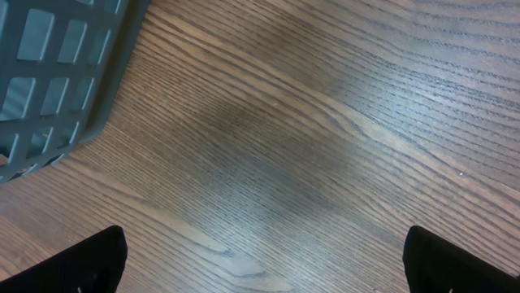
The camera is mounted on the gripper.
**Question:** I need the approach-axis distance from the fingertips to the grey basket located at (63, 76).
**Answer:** I'd say 9.7 centimeters.

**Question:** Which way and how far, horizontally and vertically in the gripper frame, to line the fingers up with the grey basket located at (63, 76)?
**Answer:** Move 12.4 centimeters left and 3.9 centimeters up.

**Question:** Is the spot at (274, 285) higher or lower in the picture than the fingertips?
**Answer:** In the picture, the spot at (274, 285) appears lower than the fingertips.

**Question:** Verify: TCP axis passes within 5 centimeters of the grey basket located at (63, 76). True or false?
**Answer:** False.

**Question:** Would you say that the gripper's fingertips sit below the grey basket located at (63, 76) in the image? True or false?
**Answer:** True.

